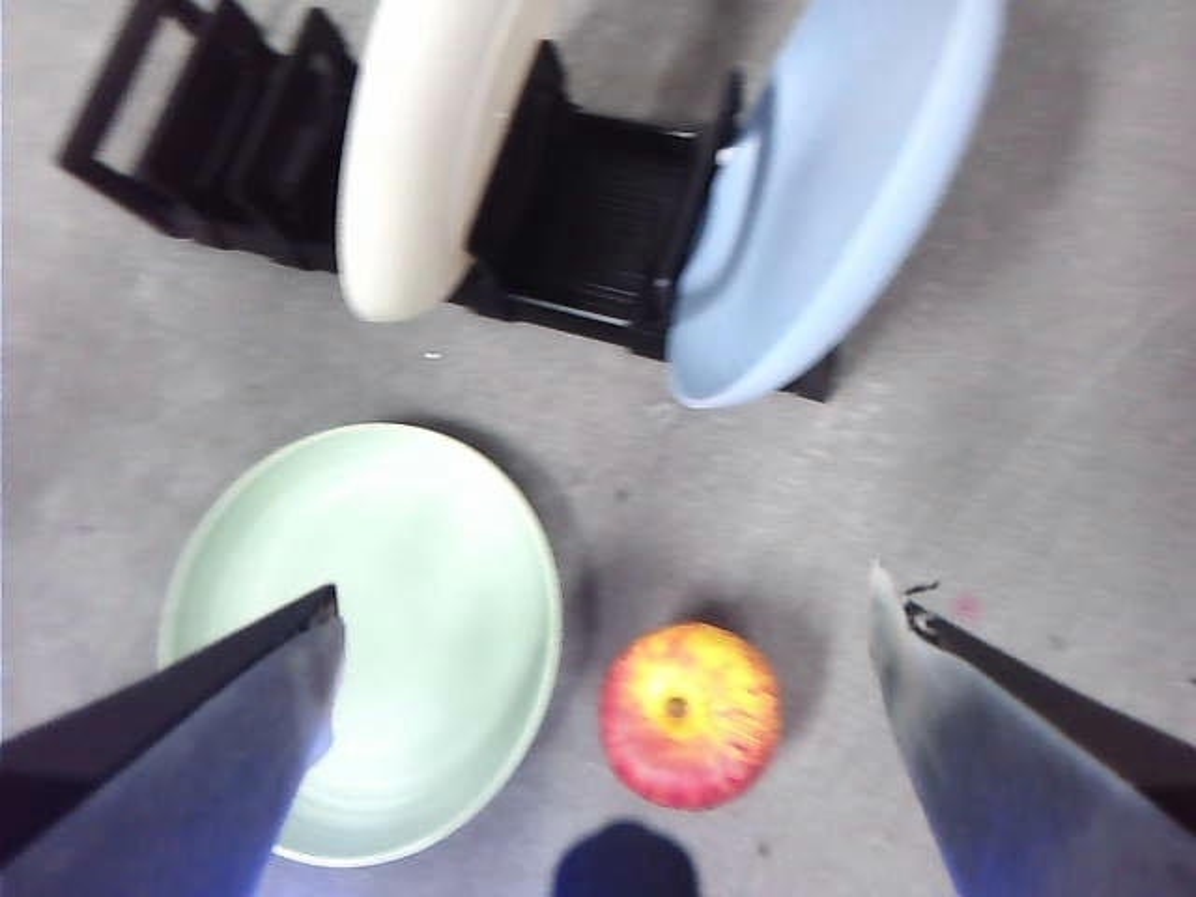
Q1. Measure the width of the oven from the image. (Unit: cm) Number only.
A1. not in view

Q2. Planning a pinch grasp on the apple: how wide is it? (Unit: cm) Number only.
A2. 6.8

